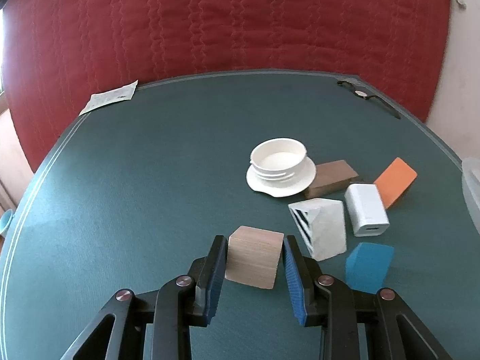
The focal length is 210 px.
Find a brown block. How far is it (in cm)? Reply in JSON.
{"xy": [254, 250], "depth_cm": 11.1}
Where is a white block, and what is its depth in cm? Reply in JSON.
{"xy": [363, 201], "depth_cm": 15.7}
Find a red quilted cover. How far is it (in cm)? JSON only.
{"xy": [315, 21], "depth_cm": 40.7}
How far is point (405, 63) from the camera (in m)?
0.509
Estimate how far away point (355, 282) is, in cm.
12.4
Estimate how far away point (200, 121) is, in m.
0.280
